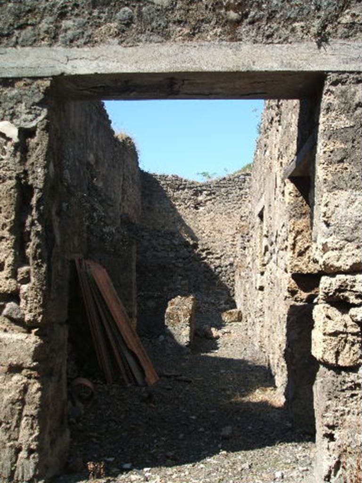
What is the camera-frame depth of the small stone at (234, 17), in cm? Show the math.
Opposite edges: (226, 16), (241, 16)
True size across the line of sight ≈ 10.3 cm
Size in the image = 241 − 226 = 15 px
Focal length ≈ 540 px
Distance = focal length × true size ÷ size in the image = 540 × 10.3 ÷ 15 = 370.8 cm
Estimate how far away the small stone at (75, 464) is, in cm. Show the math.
Opposite edges: (75, 457), (75, 473)
True size across the line of sight ≈ 12.0 cm
Size in the image = 473 − 457 = 16 px
Distance = focal length × true size ÷ size in the image = 540 × 12.0 ÷ 16 = 405.0 cm
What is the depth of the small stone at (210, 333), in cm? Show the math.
Opposite edges: (203, 330), (220, 336)
True size across the line of sight ≈ 36.9 cm
Size in the image = √((220 − 203)² + (336 − 330)²) = 18 px
Distance = focal length × true size ÷ size in the image = 540 × 36.9 ÷ 18 = 1107.0 cm
